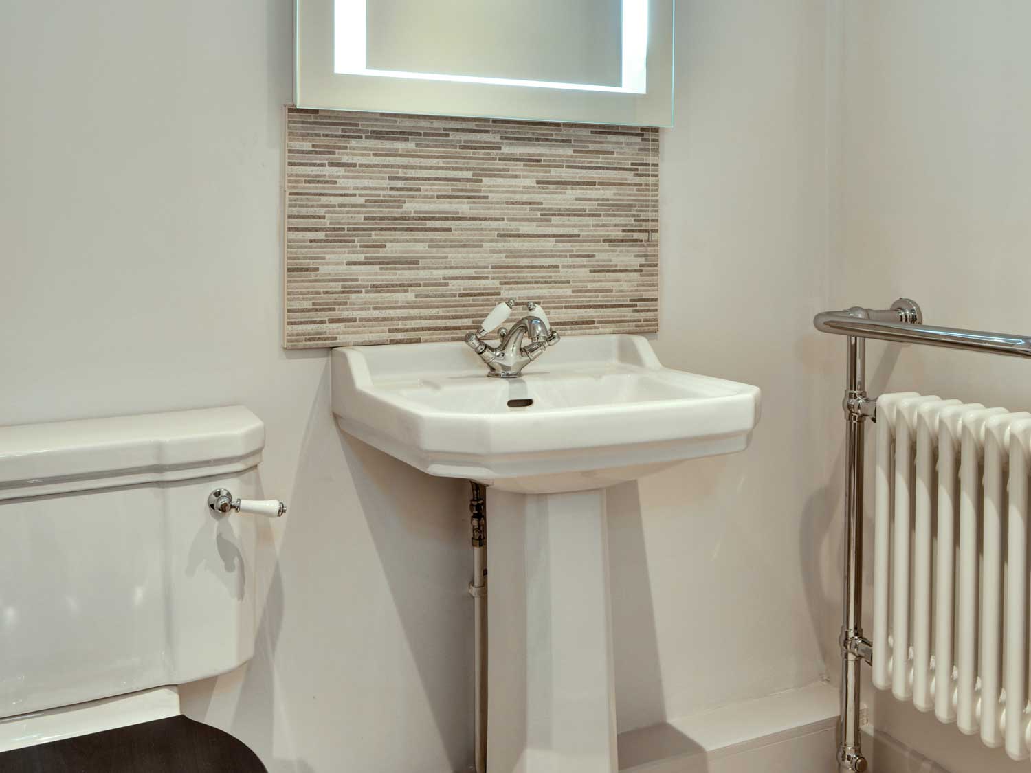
### distance from camera to the chrome flush lever near 245,504?
A) 6.04 metres B) 3.30 metres C) 1.80 metres
C

### distance from camera to the spot at pixel 724,153?
A) 1.51 metres B) 2.27 metres
B

### distance from camera to the white porcelain basin near 537,412?
A) 1.72 metres B) 3.72 metres
A

### distance from camera to the spot at pixel 780,43?
A) 0.81 metres B) 2.29 metres C) 3.87 metres D) 1.36 metres
B

### distance from camera to the spot at pixel 337,352?
A) 2.01 metres B) 1.12 metres C) 3.60 metres
A

